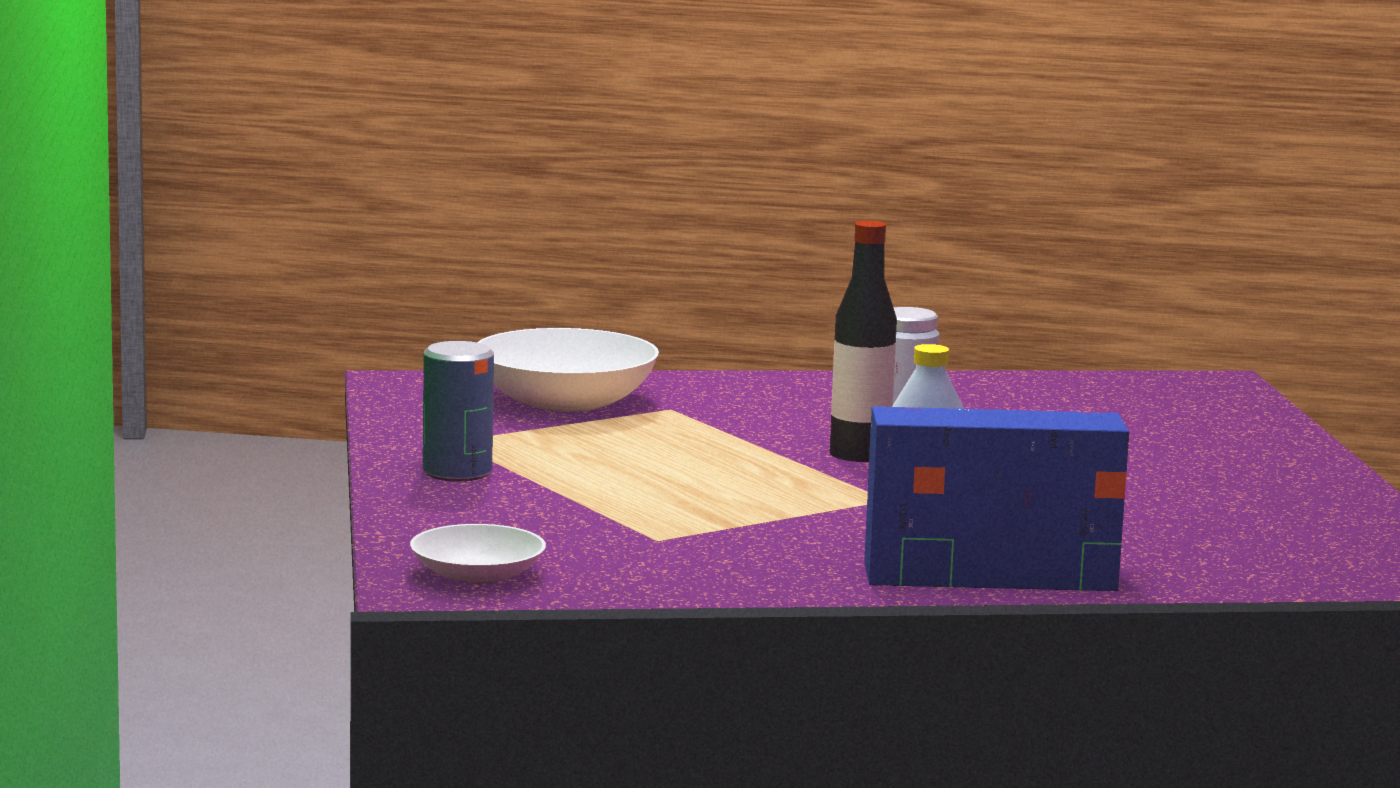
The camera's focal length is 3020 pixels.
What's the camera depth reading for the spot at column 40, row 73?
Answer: About 2.35 meters
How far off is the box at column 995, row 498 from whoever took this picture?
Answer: About 2.56 meters
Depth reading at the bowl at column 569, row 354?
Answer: About 3.20 meters
